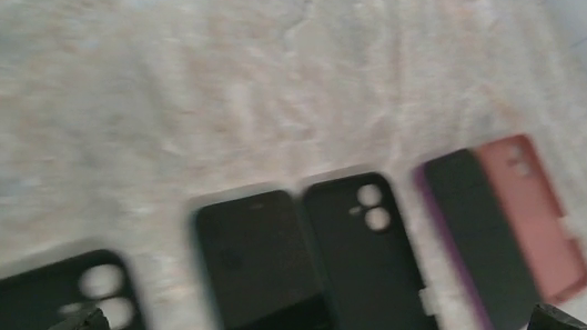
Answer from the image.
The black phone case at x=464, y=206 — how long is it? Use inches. 5.6 inches.
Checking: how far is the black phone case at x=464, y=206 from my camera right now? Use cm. The depth is 34.2 centimetres.
